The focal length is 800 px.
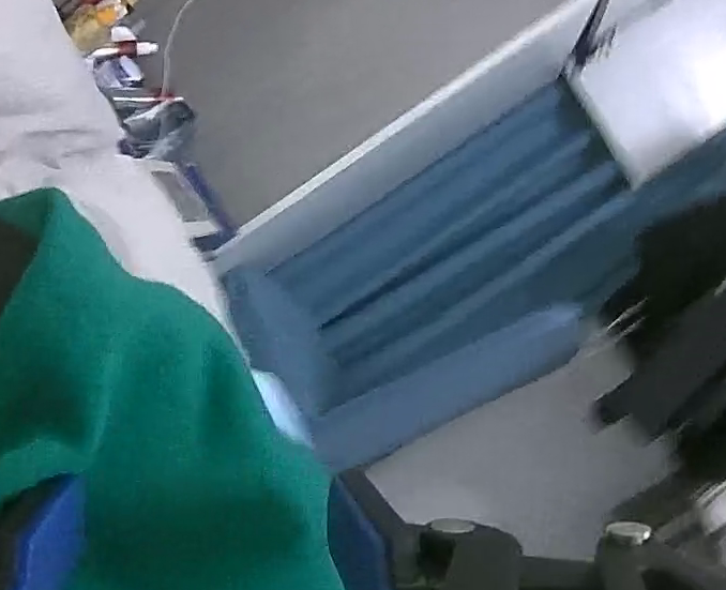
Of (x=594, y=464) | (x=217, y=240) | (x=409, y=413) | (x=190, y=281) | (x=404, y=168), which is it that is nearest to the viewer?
(x=190, y=281)

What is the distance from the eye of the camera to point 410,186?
2219 mm

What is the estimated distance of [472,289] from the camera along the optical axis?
223.1 cm

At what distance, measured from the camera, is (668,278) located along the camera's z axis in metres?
1.843

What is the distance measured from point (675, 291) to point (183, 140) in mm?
1198

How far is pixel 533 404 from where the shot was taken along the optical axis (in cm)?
233.0

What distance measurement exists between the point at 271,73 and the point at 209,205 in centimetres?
26.9

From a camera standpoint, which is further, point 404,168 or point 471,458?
point 471,458

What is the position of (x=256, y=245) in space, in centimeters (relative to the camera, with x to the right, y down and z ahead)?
(-21.7, -10.1, 163.8)

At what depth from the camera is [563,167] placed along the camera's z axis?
2193mm

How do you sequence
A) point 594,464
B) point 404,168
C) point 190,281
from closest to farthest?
point 190,281, point 404,168, point 594,464

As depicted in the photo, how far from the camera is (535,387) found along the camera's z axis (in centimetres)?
232.4

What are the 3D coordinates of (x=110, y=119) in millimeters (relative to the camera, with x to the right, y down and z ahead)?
(-217, -156, 668)

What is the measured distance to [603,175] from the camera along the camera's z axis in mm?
2155

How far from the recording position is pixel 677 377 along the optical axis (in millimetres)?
1369

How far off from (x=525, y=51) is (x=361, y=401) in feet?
2.402

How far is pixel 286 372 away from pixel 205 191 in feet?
1.338

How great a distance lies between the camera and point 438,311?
2.243 meters

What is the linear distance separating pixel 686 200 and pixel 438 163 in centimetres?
70.7

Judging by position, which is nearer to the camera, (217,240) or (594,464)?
(217,240)

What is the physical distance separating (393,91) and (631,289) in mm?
874

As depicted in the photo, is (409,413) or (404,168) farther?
(404,168)

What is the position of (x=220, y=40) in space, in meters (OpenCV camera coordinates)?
(-0.254, -0.475, 1.425)
